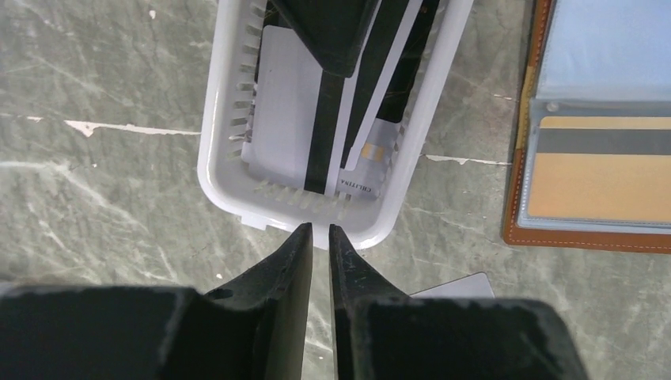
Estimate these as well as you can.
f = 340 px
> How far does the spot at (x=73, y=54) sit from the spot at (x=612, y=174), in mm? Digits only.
326
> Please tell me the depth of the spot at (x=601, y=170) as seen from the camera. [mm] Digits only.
177
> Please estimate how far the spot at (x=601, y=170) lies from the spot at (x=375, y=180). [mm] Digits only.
119
